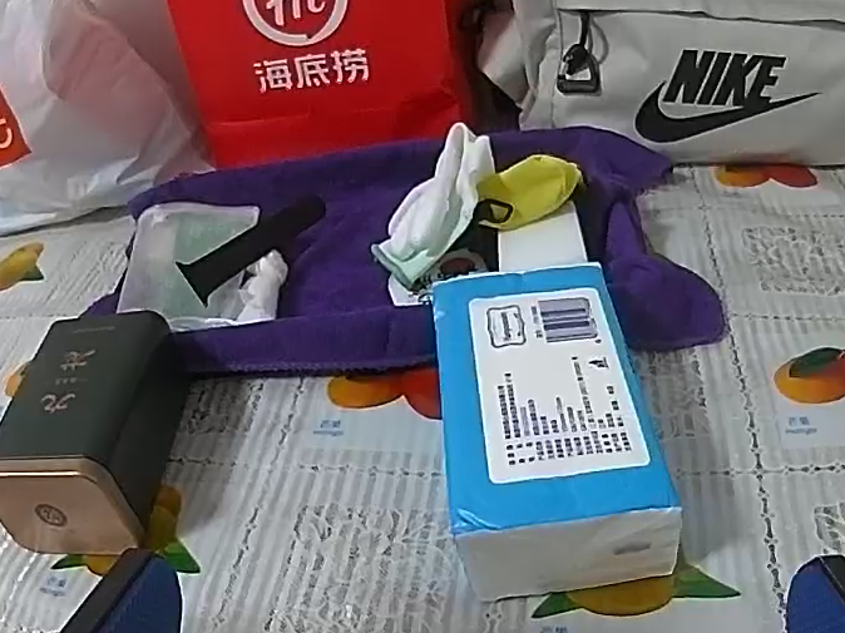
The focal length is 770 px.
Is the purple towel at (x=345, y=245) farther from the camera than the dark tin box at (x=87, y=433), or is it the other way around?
The purple towel
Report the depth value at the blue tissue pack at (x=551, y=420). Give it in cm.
32 cm
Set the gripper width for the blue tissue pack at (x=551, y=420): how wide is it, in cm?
9 cm
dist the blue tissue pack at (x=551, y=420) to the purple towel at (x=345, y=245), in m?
0.27 m
